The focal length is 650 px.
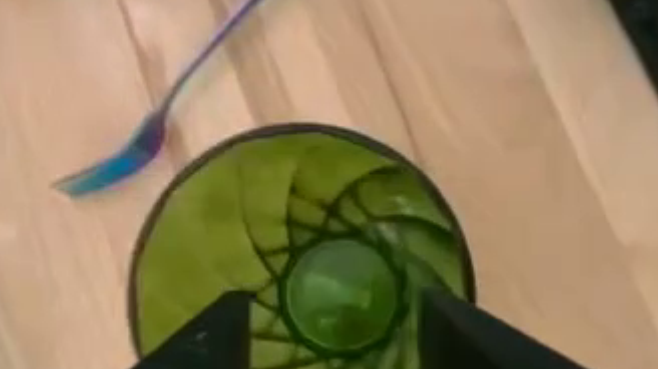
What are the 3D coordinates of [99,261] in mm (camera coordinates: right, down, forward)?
(-123, 41, 338)

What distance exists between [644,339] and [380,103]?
0.545 ft

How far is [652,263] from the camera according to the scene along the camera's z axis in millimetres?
310

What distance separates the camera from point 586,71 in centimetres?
32.8

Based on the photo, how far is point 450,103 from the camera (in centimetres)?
33.2

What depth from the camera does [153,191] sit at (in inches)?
13.42

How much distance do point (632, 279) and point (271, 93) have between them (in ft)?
0.65

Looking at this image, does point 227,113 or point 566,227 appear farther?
point 227,113

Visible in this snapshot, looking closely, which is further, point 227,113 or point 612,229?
point 227,113

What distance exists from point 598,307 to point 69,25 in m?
0.32

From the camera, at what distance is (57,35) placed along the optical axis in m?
0.36

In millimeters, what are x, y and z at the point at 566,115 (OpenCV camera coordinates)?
(114, -33, 326)

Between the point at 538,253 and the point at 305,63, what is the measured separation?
0.15 metres

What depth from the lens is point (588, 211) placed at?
1.040 ft

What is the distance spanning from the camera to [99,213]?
34.2cm

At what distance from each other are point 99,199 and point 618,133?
0.27 m

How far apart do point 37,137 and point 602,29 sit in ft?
0.99

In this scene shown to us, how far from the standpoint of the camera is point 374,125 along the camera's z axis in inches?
13.16

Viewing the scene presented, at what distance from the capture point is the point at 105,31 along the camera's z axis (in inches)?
14.13

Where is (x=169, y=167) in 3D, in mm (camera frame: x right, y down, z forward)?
(-86, -9, 342)
